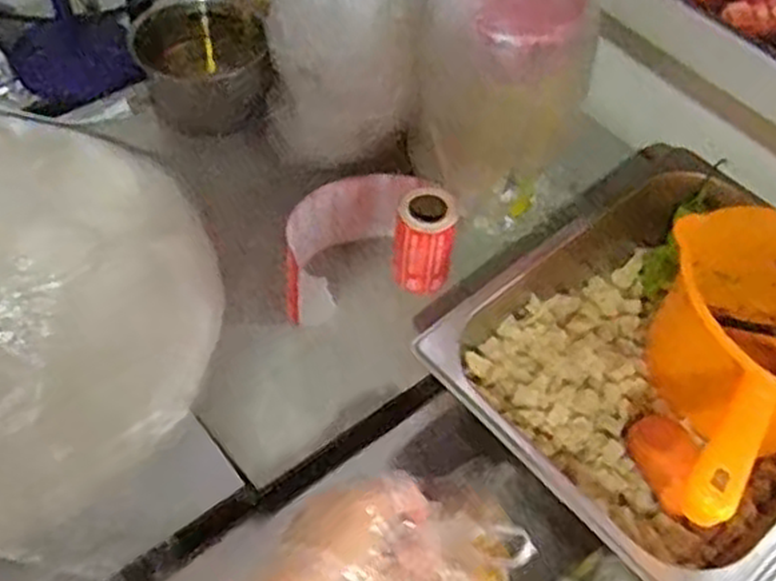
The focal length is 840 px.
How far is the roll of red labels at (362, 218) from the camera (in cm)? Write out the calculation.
Opposite edges: (285, 242), (454, 242)
Actual span ~ 13.9 cm
Span in pixels = 454 - 285 = 169 px
Depth = focal length * actual span / span in pixels = 840 * 13.9 / 169 = 69.1 cm
